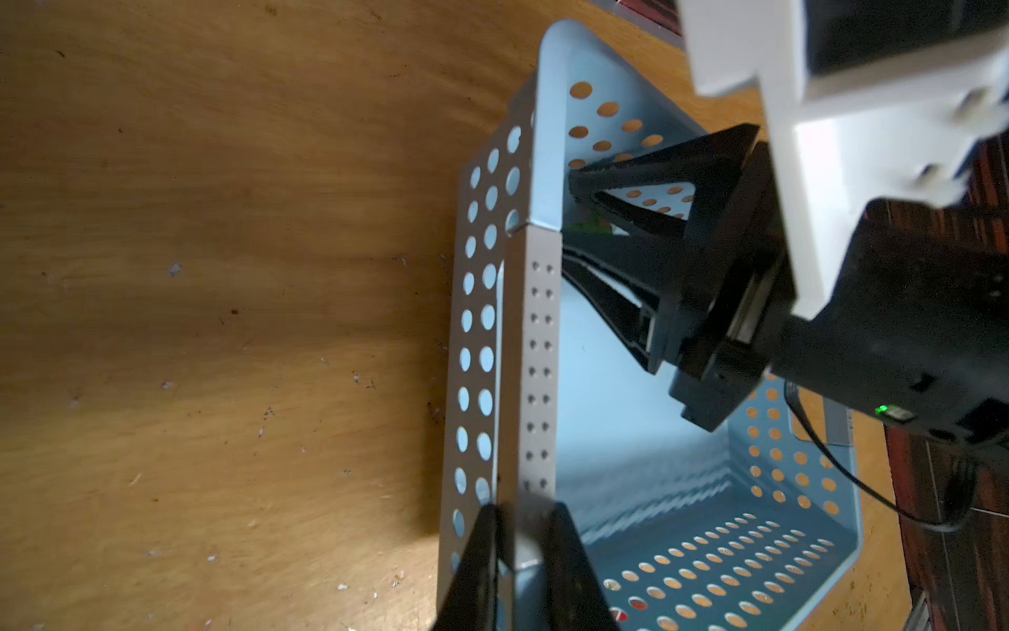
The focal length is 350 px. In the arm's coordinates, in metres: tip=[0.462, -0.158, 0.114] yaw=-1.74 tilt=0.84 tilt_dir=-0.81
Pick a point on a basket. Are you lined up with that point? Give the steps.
Basket: at (720, 520)
Going straight down, the gripper lands at: (510, 515)
Error right in the image: about 0.207 m
Error up in the image: about -0.055 m
Image right, in the arm's axes = (cos(yaw), sin(yaw)) = (cos(-1.74), sin(-1.74)) = (-0.168, -0.986)
Image up, in the arm's axes = (-sin(yaw), cos(yaw)) = (0.986, -0.168)
Move = error right * image right + error up * image up = 0.207 * (-0.168, -0.986) + (-0.055) * (0.986, -0.168) = (-0.089, -0.195) m
Target = tip + move = (0.462, -0.158) + (-0.089, -0.195) = (0.373, -0.353) m
Length of the move = sqrt((-0.089)^2 + (-0.195)^2) = 0.214 m
Lined up (within 0.02 m)? 0.214 >= 0.02, so no
